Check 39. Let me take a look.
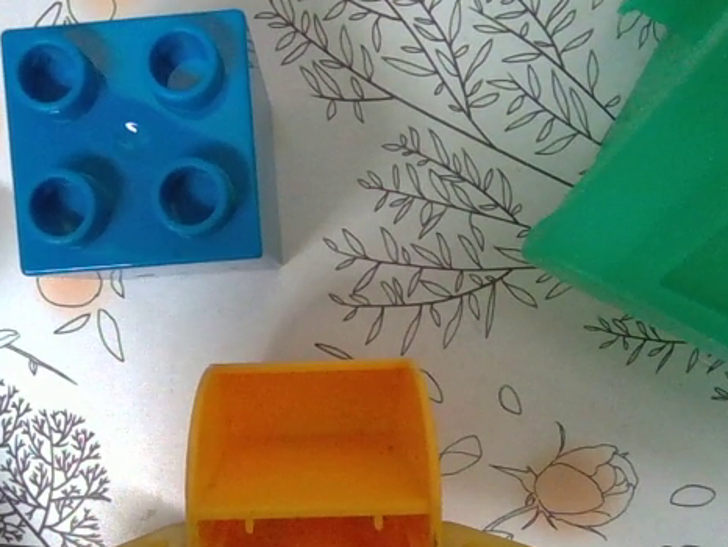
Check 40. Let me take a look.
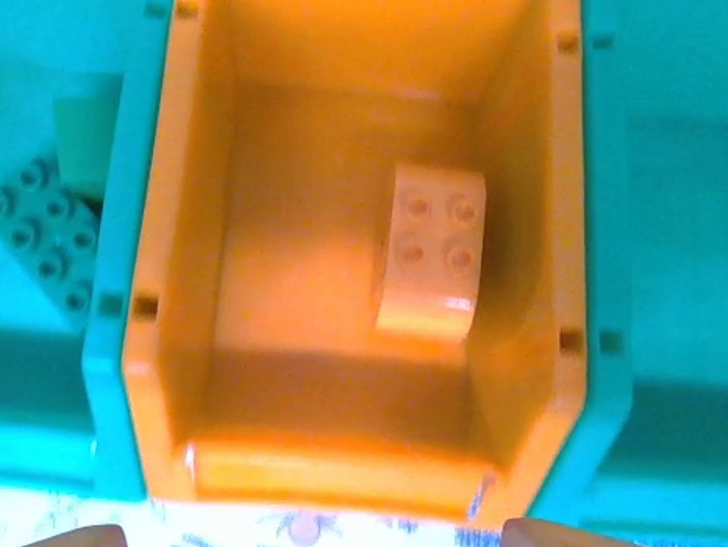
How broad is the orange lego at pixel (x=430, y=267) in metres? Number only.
0.030
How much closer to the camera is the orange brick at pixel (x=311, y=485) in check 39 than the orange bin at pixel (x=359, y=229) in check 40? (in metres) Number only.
0.158
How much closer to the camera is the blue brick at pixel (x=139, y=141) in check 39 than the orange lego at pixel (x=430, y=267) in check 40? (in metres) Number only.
0.124
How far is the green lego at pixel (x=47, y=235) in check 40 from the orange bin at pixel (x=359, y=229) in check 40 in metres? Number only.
0.118
